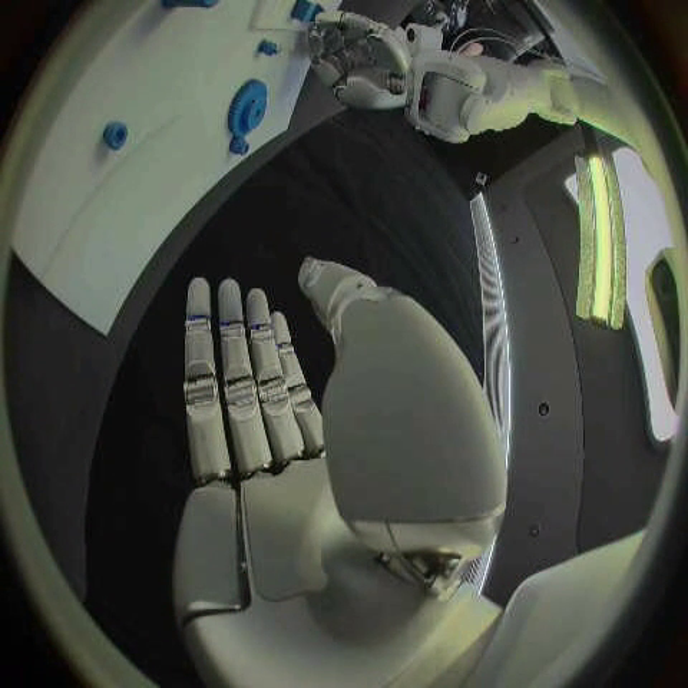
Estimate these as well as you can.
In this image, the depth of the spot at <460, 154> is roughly 1.72 meters.
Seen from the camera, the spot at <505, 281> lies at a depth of 1.57 meters.
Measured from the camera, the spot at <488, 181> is 1.80 meters away.
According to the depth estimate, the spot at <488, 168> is 1.67 meters from the camera.
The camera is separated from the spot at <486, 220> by 1.87 meters.
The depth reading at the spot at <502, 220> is 1.64 meters.
